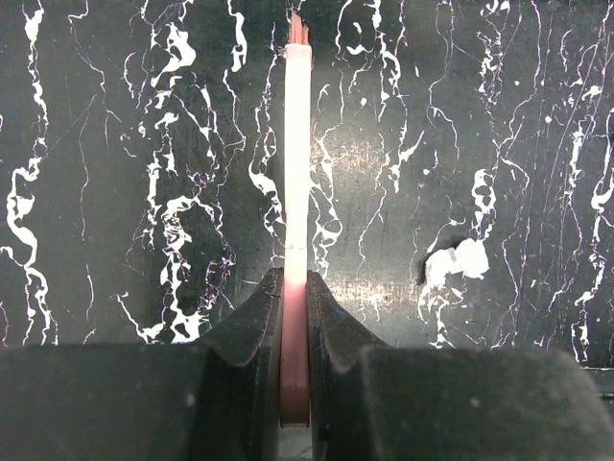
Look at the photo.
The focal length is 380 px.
what is distance of the point at (46, 112) to the camera
[A] 13.0 inches
[B] 8.2 inches
[C] 3.3 inches
[D] 5.2 inches
[A]
what is distance of the point at (45, 181) to the camera
[A] 6.8 inches
[B] 25.8 inches
[C] 3.5 inches
[D] 13.2 inches
[D]
what is distance of the point at (558, 31) to the camera
[A] 25.0 inches
[B] 14.4 inches
[C] 8.3 inches
[B]
what is distance of the point at (345, 147) to the camera
[A] 14.0 inches
[B] 6.6 inches
[A]
what is distance of the point at (295, 349) to the camera
[A] 3.1 inches
[B] 6.7 inches
[C] 2.1 inches
[D] 4.6 inches
[D]
what is distance of the point at (488, 56) to the camera
[A] 8.5 inches
[B] 14.2 inches
[C] 5.1 inches
[D] 3.0 inches
[B]
What's the camera's distance to the point at (450, 127)?
[A] 8.6 inches
[B] 14.3 inches
[B]
how far apart the point at (558, 31) and the point at (488, 56)
[A] 4.4 inches
[B] 2.0 inches
[C] 1.4 inches
[D] 3.0 inches
[D]
